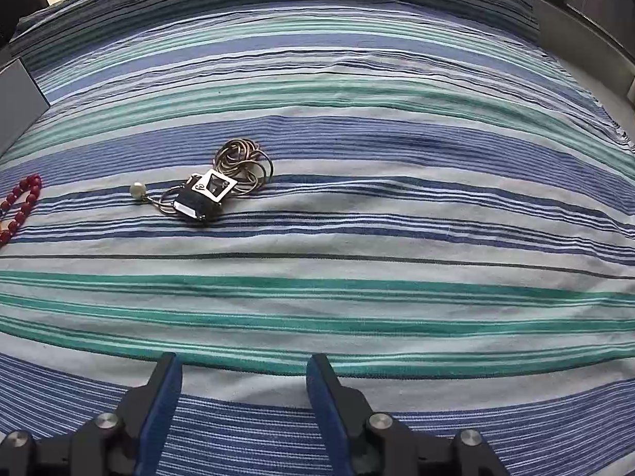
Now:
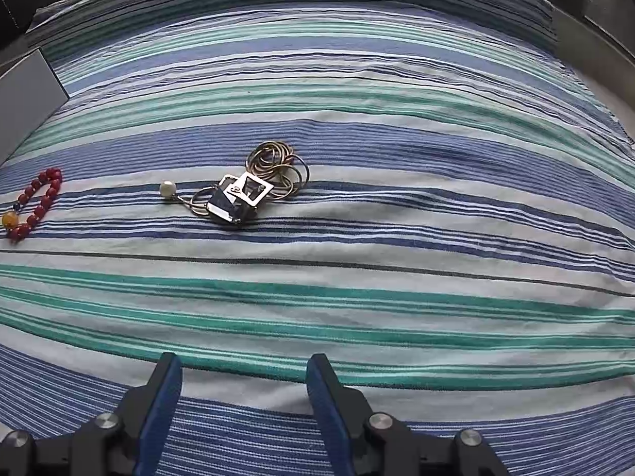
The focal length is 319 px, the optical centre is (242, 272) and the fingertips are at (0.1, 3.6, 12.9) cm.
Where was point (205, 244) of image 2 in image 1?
[172, 242]
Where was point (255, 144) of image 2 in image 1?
[223, 142]
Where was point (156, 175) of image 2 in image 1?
[128, 178]
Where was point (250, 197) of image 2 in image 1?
[214, 193]
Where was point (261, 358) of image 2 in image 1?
[225, 350]
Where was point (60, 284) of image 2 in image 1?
[38, 286]
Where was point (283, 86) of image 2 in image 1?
[254, 84]
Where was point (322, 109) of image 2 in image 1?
[291, 105]
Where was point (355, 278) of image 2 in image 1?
[318, 268]
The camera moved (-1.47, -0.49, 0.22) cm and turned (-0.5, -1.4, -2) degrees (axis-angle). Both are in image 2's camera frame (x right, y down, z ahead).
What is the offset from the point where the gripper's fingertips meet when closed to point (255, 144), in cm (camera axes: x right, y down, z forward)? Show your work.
Match in image 1: (223, 142)
Lens distortion: too large to triangulate
Depth ≈ 21.3 cm
Right of the camera ≈ 0.9 cm
Down from the camera ≈ -9.1 cm
Offset = (right, down, depth) − fingertips = (0.9, -9.1, 21.3) − (0.1, 3.6, 12.9) = (0.8, -12.7, 8.4) cm
Would the fingertips close on that exact spot? no
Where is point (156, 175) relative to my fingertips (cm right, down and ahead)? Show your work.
Match in image 1: (128, 178)
Lens distortion: too large to triangulate
Depth ≈ 21.8 cm
Right of the camera ≈ -6.2 cm
Down from the camera ≈ -7.0 cm
Offset = (right, down, depth) − fingertips = (-6.2, -7.0, 21.8) − (0.1, 3.6, 12.9) = (-6.3, -10.6, 8.9) cm
Would the fingertips close on that exact spot? no
